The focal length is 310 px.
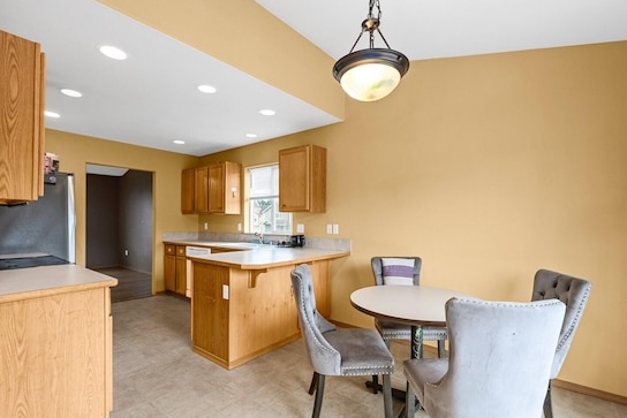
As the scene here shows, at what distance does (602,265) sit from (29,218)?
5096 millimetres

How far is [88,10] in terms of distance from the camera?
1.70 m

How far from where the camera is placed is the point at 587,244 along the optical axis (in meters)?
2.27

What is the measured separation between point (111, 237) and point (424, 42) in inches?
315

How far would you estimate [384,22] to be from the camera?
2473 mm

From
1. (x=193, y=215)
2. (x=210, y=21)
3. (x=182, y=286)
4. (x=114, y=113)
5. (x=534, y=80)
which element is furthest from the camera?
(x=193, y=215)

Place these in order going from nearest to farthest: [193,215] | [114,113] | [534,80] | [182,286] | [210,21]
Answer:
[210,21] < [534,80] < [114,113] < [182,286] < [193,215]

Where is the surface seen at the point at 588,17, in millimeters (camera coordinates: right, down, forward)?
(1833, -1270, 2100)

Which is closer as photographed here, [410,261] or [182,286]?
[410,261]

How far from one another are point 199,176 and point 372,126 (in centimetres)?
304

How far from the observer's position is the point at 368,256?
3375 millimetres

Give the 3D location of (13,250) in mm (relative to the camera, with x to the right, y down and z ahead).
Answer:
(-2989, 420, 3022)

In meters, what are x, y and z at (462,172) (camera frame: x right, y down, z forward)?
(1.36, -0.33, 2.80)

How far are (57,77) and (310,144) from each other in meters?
2.39

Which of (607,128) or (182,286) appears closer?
(607,128)

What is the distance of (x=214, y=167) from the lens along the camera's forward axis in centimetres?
484

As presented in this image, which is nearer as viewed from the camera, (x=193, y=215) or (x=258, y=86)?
(x=258, y=86)

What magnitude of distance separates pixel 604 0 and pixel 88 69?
11.6ft

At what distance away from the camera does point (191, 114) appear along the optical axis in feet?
11.0

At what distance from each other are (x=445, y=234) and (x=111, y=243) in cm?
785

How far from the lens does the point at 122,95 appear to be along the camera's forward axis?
2827mm

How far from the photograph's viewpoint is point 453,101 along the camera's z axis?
114 inches

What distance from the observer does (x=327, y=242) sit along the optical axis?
3.73 m
